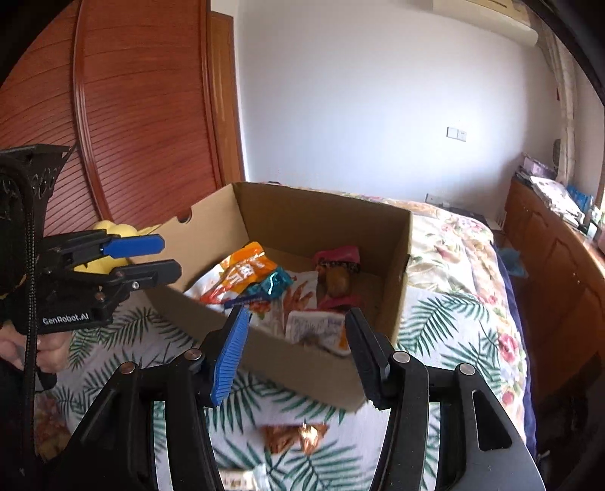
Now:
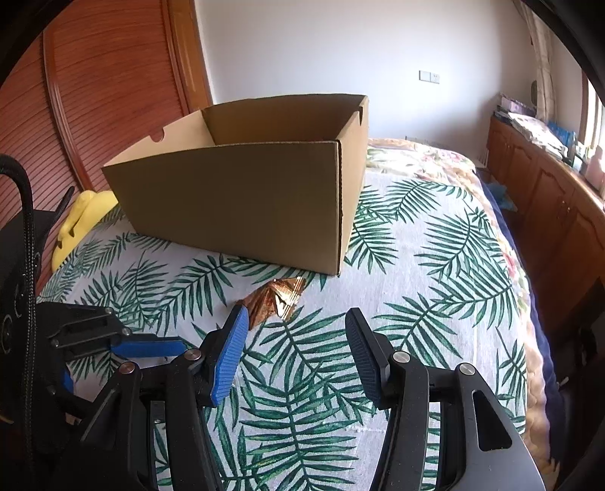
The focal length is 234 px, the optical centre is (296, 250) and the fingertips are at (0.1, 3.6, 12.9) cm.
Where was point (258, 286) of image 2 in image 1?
[285, 419]
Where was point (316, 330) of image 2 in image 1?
[330, 457]
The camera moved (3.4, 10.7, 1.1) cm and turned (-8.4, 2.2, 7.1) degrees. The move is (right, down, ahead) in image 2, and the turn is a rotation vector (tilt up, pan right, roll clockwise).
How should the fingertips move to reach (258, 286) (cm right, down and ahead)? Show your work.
Same point in image 1: (285, 419)
Lens distortion: too large to triangulate
Estimated depth ≈ 20.8 cm
Right of the camera = (x - centre x) · depth / focal length = (258 - 296) · 20.8 / 234 = -3.4 cm
Down from the camera = (y - centre y) · depth / focal length = (286 - 250) · 20.8 / 234 = 3.2 cm
Offset = (right, down, depth) - fingertips = (-3.4, 3.2, 20.8) - (0.1, 3.6, 12.9) = (-3.5, -0.4, 7.9) cm
Would the fingertips close on that exact spot? no
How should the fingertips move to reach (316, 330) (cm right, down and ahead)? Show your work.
Same point in image 1: (330, 457)
Lens distortion: too large to triangulate
Estimated depth ≈ 17.1 cm
Right of the camera ≈ 1.6 cm
Down from the camera ≈ 6.1 cm
Offset = (right, down, depth) - fingertips = (1.6, 6.1, 17.1) - (0.1, 3.6, 12.9) = (1.5, 2.5, 4.2) cm
Would the fingertips close on that exact spot? no
